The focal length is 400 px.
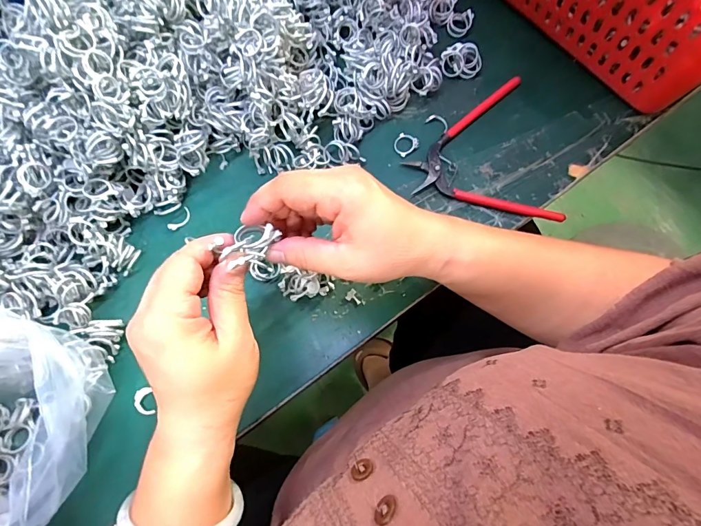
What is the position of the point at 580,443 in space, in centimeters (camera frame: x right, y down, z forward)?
(9.3, 7.3, 16.0)

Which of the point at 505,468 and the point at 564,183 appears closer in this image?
the point at 505,468

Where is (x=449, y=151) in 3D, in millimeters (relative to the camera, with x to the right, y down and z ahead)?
(95, -108, 383)

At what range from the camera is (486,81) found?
0.408 meters

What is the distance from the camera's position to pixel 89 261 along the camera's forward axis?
35.3cm

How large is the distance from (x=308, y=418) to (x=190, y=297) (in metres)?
0.866

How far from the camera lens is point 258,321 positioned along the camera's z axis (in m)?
0.343

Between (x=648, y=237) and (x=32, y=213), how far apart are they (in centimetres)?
128.7

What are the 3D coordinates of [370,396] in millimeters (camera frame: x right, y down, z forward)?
(19, 130, 385)

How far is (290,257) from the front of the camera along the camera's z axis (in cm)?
25.0

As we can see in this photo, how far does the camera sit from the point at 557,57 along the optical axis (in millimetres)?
409

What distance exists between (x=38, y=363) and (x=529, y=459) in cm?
31.1

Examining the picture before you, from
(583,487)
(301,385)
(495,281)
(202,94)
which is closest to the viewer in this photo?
(583,487)

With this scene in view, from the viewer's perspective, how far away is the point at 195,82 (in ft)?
1.187

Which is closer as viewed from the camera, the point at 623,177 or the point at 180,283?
the point at 180,283

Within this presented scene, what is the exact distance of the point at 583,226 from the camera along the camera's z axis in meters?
1.100

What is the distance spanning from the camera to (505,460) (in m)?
0.168

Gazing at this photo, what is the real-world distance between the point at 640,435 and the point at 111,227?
1.363 feet

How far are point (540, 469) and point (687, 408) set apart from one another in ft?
0.206

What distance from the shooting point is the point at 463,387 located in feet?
0.694

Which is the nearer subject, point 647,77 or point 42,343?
point 42,343

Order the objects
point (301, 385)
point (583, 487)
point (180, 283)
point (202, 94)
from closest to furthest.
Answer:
point (583, 487)
point (180, 283)
point (301, 385)
point (202, 94)

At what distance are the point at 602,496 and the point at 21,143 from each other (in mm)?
463
